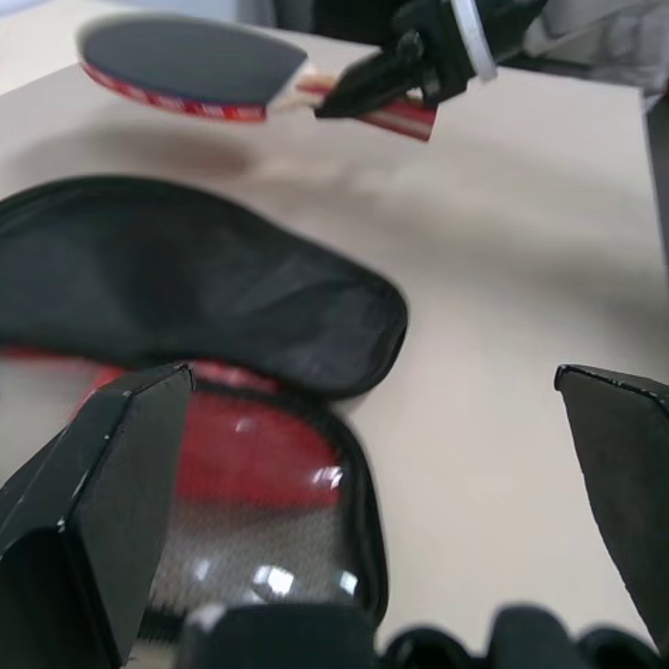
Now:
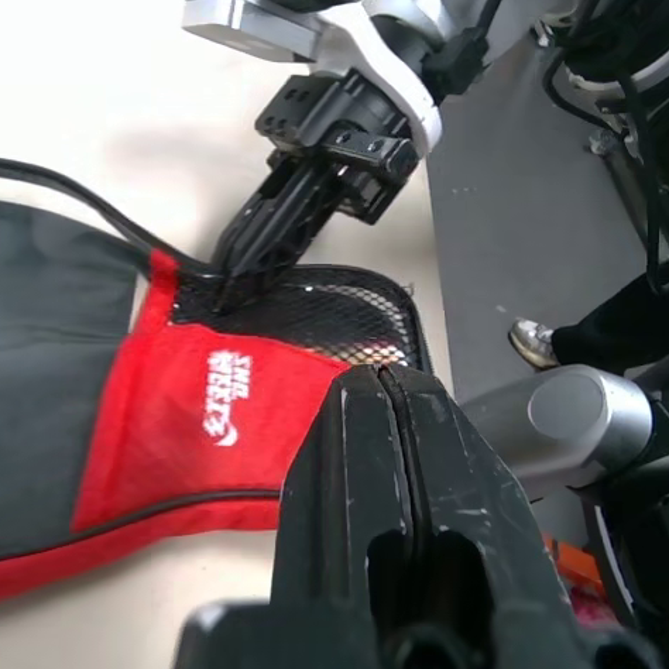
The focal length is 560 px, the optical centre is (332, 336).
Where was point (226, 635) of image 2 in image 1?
on the gripper
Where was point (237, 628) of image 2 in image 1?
on the gripper
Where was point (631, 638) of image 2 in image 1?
on the gripper
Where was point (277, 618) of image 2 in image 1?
on the gripper
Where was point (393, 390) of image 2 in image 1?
on the gripper
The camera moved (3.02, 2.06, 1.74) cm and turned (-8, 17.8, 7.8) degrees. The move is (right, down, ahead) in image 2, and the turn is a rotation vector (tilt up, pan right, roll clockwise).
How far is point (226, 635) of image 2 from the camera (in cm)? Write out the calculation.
Match in image 1: it moves with the camera, so can't triangulate
Depth ~ 5.4 cm
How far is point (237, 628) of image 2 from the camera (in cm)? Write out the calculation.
Match in image 1: it moves with the camera, so can't triangulate
Depth ~ 5.4 cm
